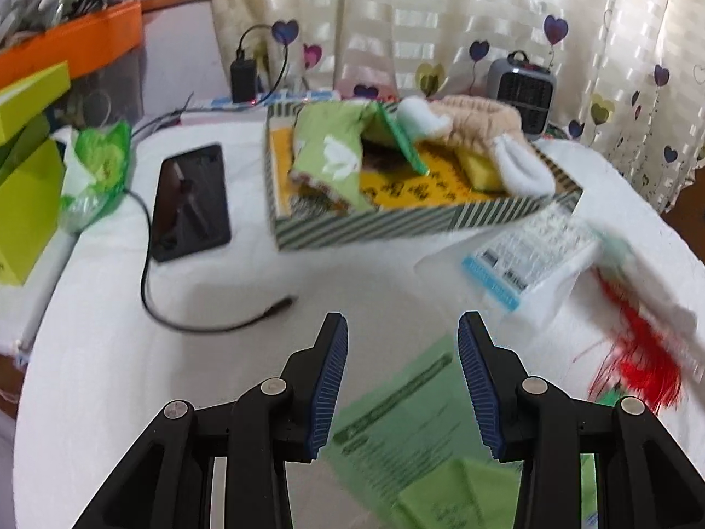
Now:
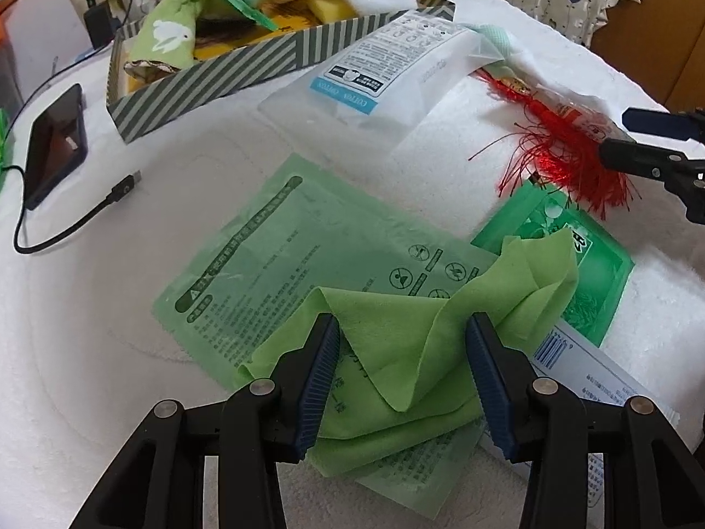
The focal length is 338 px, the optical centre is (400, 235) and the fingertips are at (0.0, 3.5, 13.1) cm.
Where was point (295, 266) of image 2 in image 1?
[442, 434]
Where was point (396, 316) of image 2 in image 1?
[512, 484]
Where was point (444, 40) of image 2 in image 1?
[578, 250]
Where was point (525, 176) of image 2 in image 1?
[611, 383]
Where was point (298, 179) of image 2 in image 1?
[449, 357]
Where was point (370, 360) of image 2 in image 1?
[486, 511]
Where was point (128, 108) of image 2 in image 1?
[295, 227]
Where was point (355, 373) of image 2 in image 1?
[473, 517]
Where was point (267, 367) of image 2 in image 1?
[411, 503]
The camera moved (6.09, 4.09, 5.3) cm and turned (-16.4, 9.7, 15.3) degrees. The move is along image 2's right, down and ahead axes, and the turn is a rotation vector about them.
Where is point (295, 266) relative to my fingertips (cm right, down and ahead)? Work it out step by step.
Same point in image 1: (442, 434)
Lens distortion: too large to triangulate
Depth ≈ 14.4 cm
Right of the camera = (x - centre x) * depth / focal length = (295 - 400) * 14.4 / 338 = -4.5 cm
Down from the camera = (y - centre y) * depth / focal length = (266 - 235) * 14.4 / 338 = 1.3 cm
From the fingertips = (right, down, depth) - fingertips = (-4.5, 1.3, 14.4) - (0.0, 3.5, 13.1) = (-4.5, -2.2, 1.3) cm
Between the fingers? no
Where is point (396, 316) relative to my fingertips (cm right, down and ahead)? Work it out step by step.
Same point in image 1: (512, 484)
Lens distortion: too large to triangulate
Depth ≈ 12.1 cm
Right of the camera = (x - centre x) * depth / focal length = (396 - 400) * 12.1 / 338 = -0.1 cm
Down from the camera = (y - centre y) * depth / focal length = (316 - 235) * 12.1 / 338 = 2.9 cm
From the fingertips = (right, down, depth) - fingertips = (-0.1, 2.9, 12.1) - (0.0, 3.5, 13.1) = (-0.1, -0.6, -1.0) cm
Between the fingers? yes
